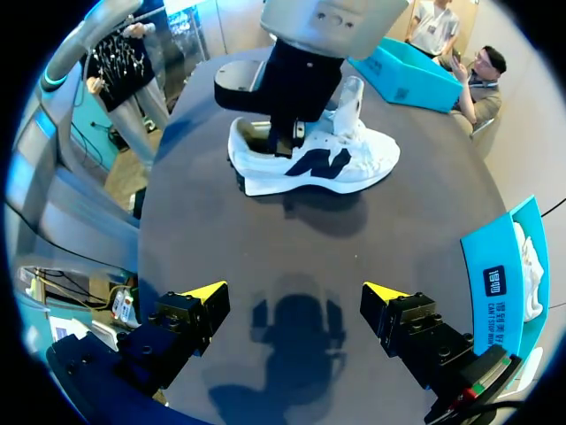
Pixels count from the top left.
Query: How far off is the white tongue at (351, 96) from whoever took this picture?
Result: I'd estimate 16.9 centimeters.
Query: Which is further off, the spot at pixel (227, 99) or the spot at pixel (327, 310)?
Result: Looks like the spot at pixel (327, 310).
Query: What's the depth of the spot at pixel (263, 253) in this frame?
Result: Roughly 27.2 centimeters.
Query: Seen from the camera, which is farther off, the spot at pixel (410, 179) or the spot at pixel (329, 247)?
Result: The spot at pixel (410, 179) is further away.
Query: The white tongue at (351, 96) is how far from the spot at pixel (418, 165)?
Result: Around 26.4 centimeters.
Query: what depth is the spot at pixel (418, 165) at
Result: About 33.2 centimeters from the camera.
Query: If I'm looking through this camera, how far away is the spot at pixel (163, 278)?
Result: I'd say 25.4 centimeters.
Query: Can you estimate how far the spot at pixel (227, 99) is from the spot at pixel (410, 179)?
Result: Just about 34.6 centimeters.
